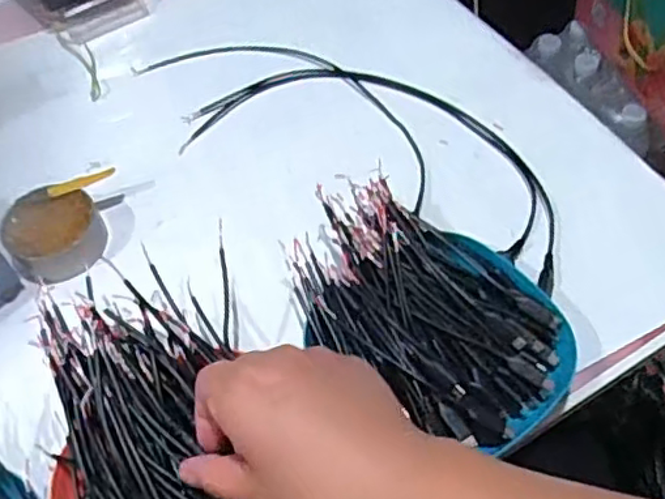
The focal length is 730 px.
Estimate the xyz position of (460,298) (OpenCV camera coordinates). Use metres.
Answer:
(0.076, 0.029, 0.432)

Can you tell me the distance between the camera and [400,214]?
0.452 metres

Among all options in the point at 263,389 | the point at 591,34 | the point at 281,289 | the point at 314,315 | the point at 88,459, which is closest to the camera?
the point at 263,389

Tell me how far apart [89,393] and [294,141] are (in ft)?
0.806

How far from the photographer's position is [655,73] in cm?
86.4

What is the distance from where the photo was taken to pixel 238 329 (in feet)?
1.538

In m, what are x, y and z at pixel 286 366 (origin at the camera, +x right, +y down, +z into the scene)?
(-0.020, 0.052, 0.324)

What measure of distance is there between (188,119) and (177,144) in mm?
26

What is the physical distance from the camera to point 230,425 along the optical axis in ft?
1.034

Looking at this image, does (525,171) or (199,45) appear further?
(199,45)

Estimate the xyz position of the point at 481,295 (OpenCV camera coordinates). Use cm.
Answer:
(8.9, 2.8, 43.5)

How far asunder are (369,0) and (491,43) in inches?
4.90

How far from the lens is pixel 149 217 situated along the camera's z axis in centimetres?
52.4

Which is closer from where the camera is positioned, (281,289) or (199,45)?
(281,289)

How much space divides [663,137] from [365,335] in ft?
2.091

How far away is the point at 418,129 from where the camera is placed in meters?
0.548

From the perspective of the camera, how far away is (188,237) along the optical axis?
20.17 inches

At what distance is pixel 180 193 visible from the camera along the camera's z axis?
535mm

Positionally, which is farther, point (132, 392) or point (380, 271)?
point (380, 271)

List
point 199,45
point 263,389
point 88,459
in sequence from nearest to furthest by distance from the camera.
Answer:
point 263,389 → point 88,459 → point 199,45

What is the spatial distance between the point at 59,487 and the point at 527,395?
25.9 centimetres

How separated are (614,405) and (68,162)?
540mm

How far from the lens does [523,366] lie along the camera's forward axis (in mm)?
413
